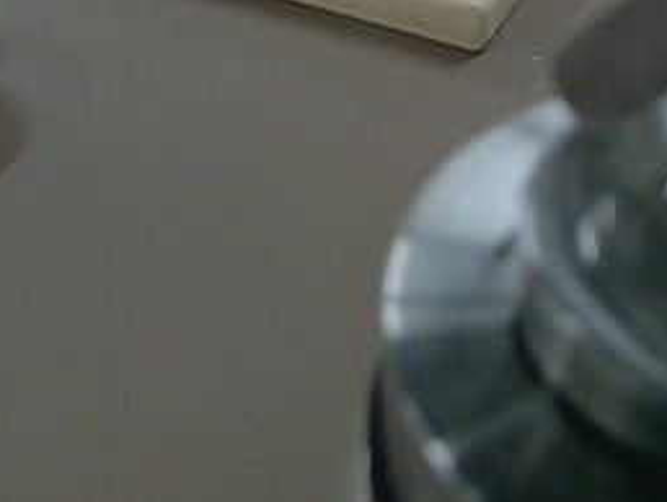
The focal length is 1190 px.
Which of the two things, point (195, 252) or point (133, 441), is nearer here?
point (133, 441)

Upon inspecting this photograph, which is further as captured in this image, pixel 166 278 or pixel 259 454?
pixel 166 278

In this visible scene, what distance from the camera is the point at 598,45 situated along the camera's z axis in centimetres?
7.9

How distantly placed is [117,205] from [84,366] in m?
0.053

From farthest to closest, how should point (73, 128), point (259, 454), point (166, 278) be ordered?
point (73, 128) → point (166, 278) → point (259, 454)

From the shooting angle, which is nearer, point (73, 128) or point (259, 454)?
point (259, 454)

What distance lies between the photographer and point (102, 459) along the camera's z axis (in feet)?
0.894

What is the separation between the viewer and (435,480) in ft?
0.296

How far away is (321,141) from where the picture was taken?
339mm

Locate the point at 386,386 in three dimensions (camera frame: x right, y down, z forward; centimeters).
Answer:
(0.4, 1.1, 9.7)

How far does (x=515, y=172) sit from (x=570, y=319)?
2.0cm

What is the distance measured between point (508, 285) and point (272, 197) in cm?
23.1

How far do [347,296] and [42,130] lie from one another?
109 millimetres

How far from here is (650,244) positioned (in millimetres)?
88

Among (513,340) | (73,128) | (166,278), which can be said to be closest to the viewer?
(513,340)

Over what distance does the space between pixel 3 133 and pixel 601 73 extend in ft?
0.955

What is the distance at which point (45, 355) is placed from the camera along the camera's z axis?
0.961 ft

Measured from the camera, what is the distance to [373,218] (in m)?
0.317

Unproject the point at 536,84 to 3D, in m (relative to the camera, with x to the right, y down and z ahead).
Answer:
(0.060, -0.050, 0.350)

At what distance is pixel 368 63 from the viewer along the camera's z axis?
1.185 feet

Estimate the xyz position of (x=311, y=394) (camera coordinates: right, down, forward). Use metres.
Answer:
(-0.005, 0.033, 0.280)

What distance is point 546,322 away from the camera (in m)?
0.088

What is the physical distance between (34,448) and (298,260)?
77mm
